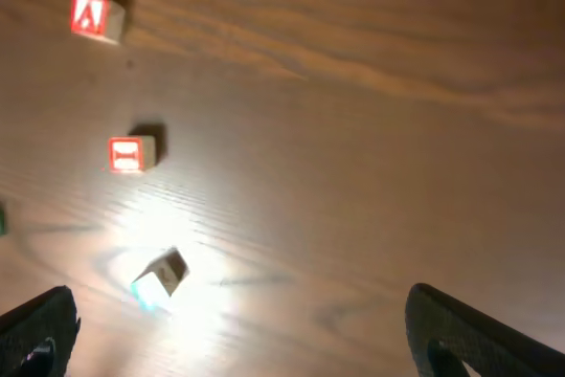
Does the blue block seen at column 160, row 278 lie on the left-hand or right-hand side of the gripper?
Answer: left
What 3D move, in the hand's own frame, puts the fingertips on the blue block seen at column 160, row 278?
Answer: 72 mm to the left, 140 mm down, 183 mm forward
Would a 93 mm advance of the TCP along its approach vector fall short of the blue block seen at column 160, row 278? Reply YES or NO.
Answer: YES
